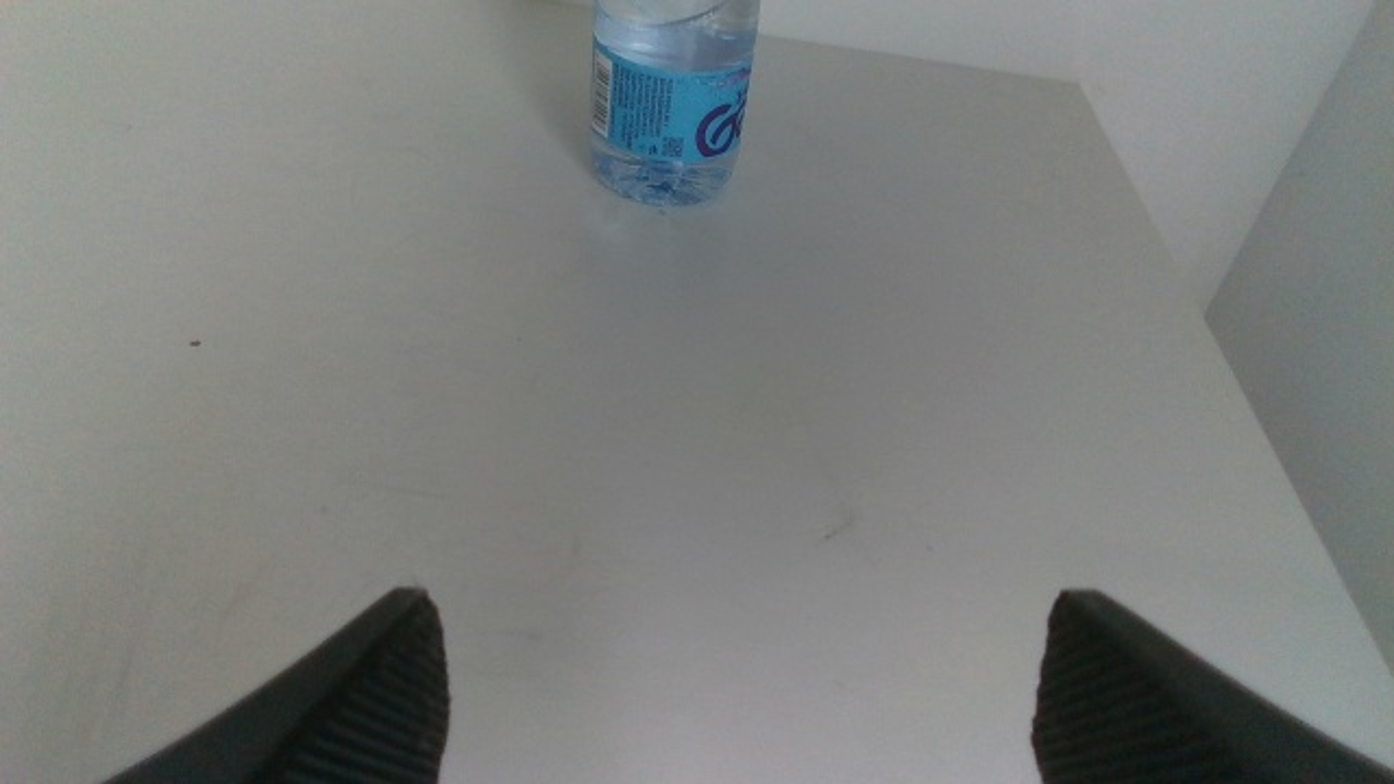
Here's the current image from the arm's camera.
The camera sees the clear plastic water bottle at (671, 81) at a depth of 0.39 m.
